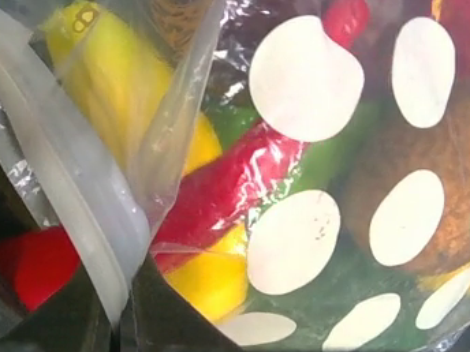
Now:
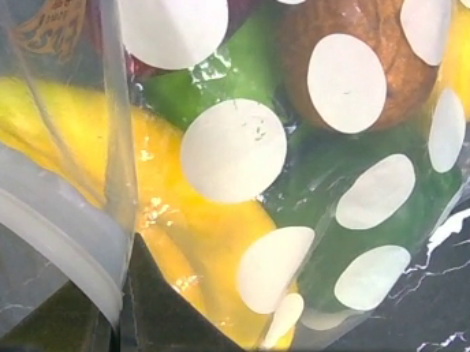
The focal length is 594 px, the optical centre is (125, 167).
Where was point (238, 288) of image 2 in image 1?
out of view
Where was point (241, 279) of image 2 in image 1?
out of view
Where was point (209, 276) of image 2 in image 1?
out of view
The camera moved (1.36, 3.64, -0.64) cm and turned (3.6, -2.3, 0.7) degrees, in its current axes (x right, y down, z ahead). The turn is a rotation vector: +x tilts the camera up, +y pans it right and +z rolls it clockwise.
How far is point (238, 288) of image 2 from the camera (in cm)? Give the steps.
In image 1: out of view, so can't triangulate
Estimated depth ≈ 16.7 cm
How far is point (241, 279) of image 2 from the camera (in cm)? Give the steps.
In image 1: out of view, so can't triangulate
Estimated depth ≈ 16.6 cm
